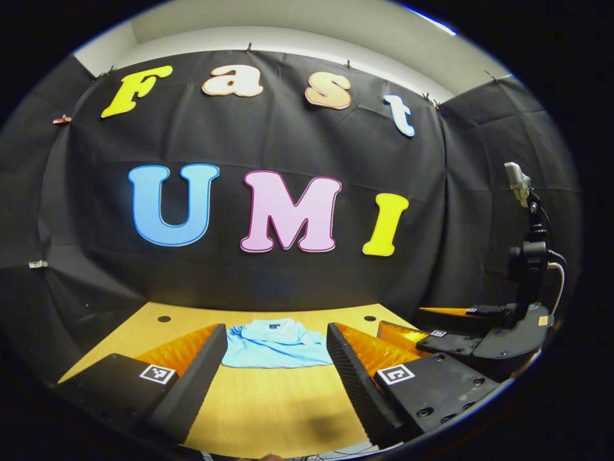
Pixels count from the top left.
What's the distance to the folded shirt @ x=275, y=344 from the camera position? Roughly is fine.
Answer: The folded shirt @ x=275, y=344 is at a depth of 0.54 m.
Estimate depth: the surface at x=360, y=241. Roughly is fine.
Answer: Seen from the camera, the surface at x=360, y=241 lies at a depth of 0.83 m.
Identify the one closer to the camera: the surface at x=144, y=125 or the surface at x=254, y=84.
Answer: Comparing the surface at x=144, y=125 and the surface at x=254, y=84, the smaller distance from the camera belongs to the surface at x=144, y=125.
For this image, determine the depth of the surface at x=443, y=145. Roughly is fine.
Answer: The camera's distance to the surface at x=443, y=145 comes out to 0.94 m.
